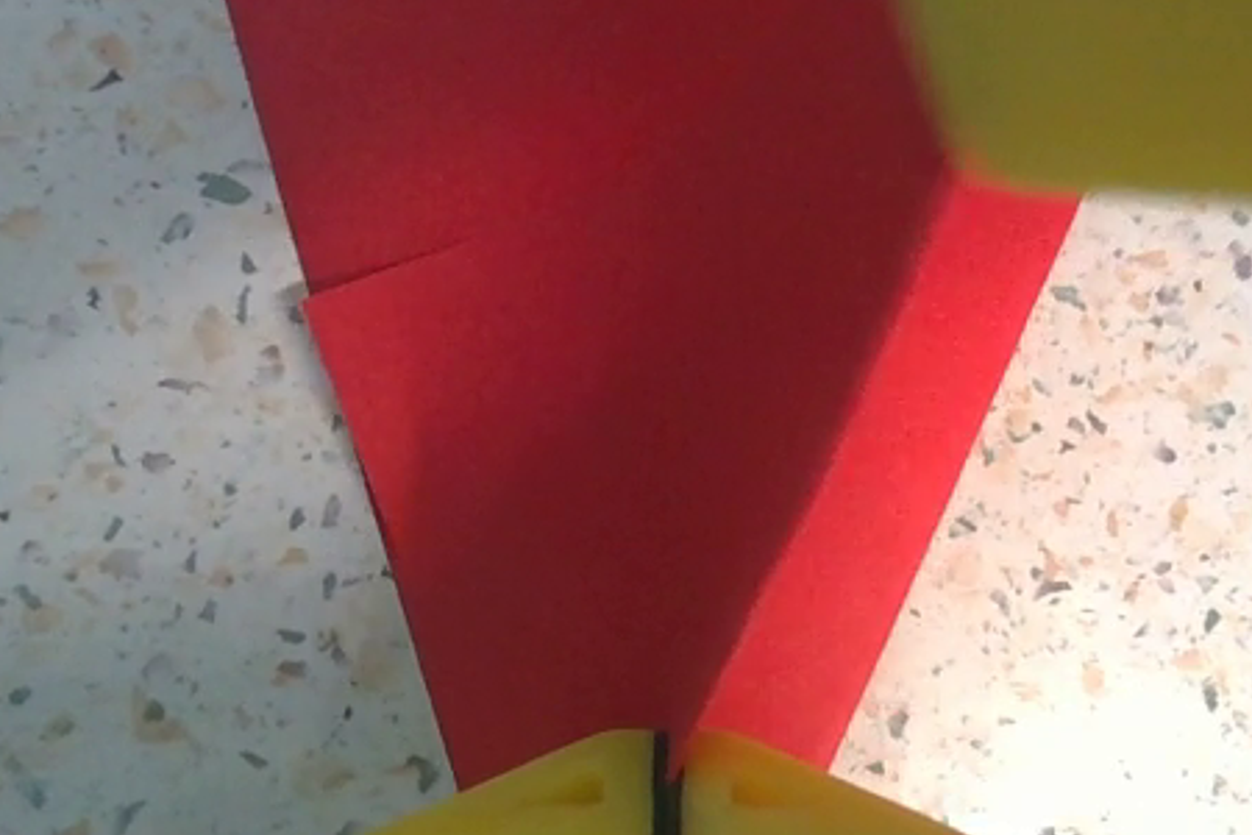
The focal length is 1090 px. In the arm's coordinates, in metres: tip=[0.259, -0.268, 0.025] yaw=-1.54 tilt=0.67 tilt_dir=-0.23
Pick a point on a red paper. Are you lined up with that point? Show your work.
Red paper: pixel (663, 310)
Going straight down, the gripper lands at: (638, 760)
Gap right in the image ≈ 0.001 m
Gap up in the image ≈ 0.046 m
Image right, in the arm's axes = (cos(yaw), sin(yaw)) = (cos(-1.54), sin(-1.54)) = (0.031, -1.000)
Image up, in the arm's axes = (-sin(yaw), cos(yaw)) = (1.000, 0.031)
Move = gap right · image right + gap up · image up = 0.001 · (0.031, -1.000) + 0.046 · (1.000, 0.031) = (0.046, 0.000) m
Goal = tip + move = (0.259, -0.268) + (0.046, 0.000) = (0.305, -0.268) m
Length of the move = √(0.046² + 0.000²) = 0.046 m
Lined up (within 0.02 m)? 0.046 ≥ 0.02, so no
